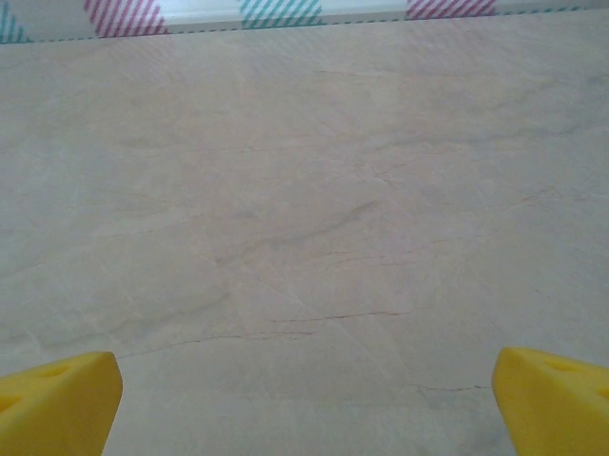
**Question:** Is the point at x=286, y=351 nearer the camera than the point at x=106, y=162 is?
[A] Yes [B] No
**Answer:** [A] Yes

**Question:** From this vantage point, how far off is the point at x=358, y=297?
[A] 10.7 cm [B] 17.8 cm
**Answer:** [B] 17.8 cm

**Question:** How far away from the viewer does the point at x=224, y=213 sit?
[A] 22.1 cm [B] 37.8 cm
**Answer:** [A] 22.1 cm

